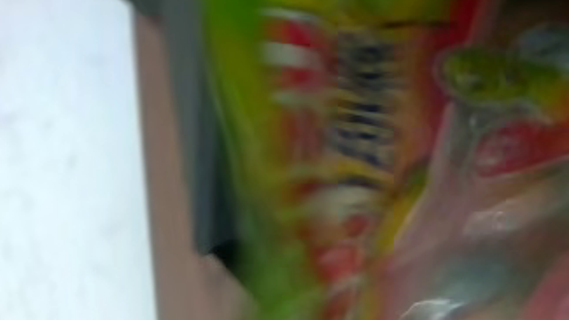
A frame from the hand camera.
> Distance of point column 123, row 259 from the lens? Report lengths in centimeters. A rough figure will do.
55
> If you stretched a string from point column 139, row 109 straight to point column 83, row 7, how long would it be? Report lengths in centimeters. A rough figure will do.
8
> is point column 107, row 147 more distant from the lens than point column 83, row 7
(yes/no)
yes
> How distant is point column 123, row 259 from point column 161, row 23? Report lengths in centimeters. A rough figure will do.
28
